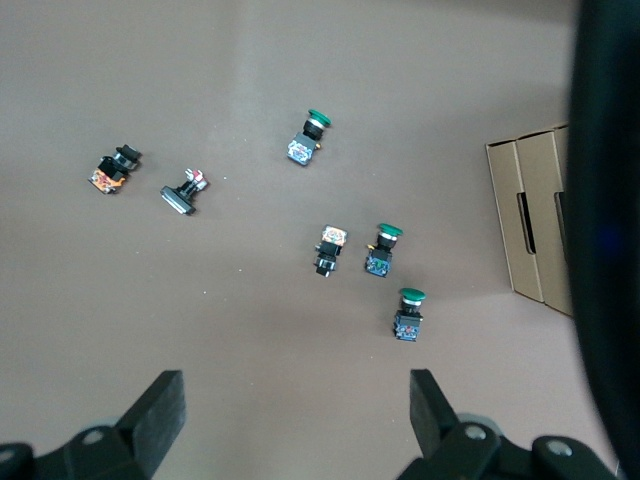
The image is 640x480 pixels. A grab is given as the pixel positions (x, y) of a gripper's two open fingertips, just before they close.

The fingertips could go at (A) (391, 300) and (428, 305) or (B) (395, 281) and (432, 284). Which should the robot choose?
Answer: A

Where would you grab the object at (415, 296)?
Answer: [[389, 309], [424, 315]]

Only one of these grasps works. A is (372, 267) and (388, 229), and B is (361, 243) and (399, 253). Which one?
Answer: B

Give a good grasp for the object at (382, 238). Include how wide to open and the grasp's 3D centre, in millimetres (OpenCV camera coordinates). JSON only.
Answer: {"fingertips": [[364, 243], [396, 254]], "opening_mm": 53, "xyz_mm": [92, 12, 615]}

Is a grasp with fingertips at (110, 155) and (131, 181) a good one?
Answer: Yes

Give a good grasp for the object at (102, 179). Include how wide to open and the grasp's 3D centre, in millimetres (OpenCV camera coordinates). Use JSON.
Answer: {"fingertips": [[98, 152], [137, 189]], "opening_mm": 79, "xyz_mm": [-313, -108, 588]}

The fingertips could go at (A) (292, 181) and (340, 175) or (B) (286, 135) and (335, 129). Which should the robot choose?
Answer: B

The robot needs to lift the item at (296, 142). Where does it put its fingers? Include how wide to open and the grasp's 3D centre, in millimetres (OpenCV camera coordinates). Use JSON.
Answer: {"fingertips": [[293, 129], [323, 148]], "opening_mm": 54, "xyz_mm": [-21, -157, 592]}

